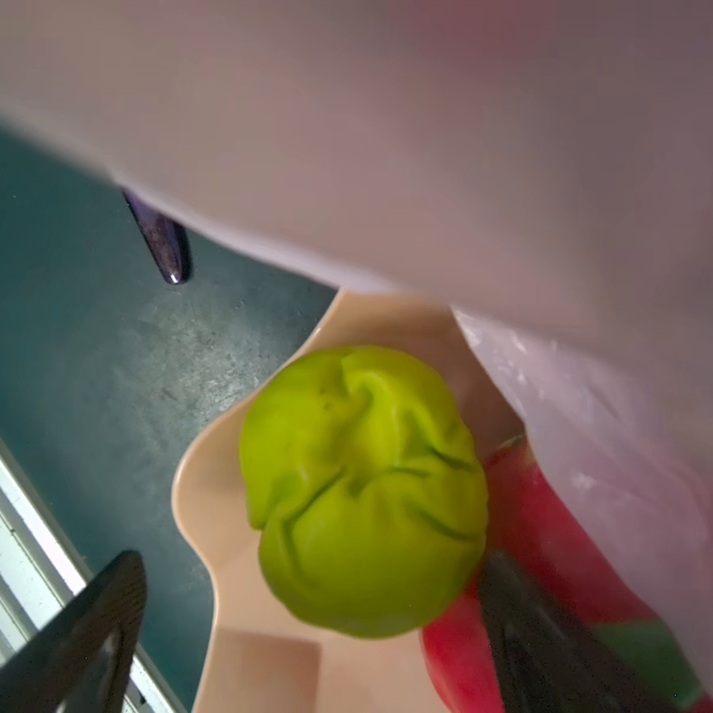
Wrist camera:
Does the left side of the frame lie nearer to the dark purple knife @ (163, 248) than the right side does?
=> yes
Would the dark purple knife @ (163, 248) take up less of the picture if it were relocated to the knobbly green fruit @ (365, 494)'s position?
=> no
Trading the positions of the dark purple knife @ (163, 248) and the knobbly green fruit @ (365, 494), which of them, the knobbly green fruit @ (365, 494) or the dark purple knife @ (163, 248), moves to the left?
=> the knobbly green fruit
Which side should I shove the peach bowl @ (234, 494) from, left or right, so it slides out of the frame across the more distant side edge?
=> left
Suppose someone insists the knobbly green fruit @ (365, 494) is not farther from the camera than the dark purple knife @ (163, 248). Are they right or wrong?
=> right
